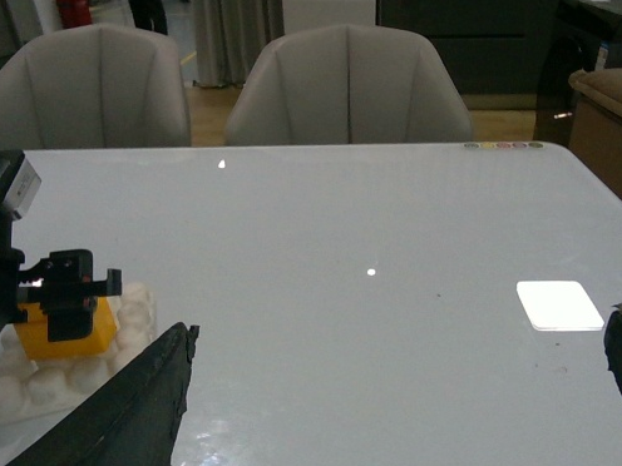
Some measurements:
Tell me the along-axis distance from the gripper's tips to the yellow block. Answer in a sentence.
The yellow block lies ahead of the gripper tips, along the gripper axis, by 20.7 cm.
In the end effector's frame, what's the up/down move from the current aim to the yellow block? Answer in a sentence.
The up/down offset of the yellow block from the tool axis, in the gripper's own frame, is 21.4 cm down.
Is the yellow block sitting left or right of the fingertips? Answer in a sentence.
In this image, the yellow block sits on the gripper's left.
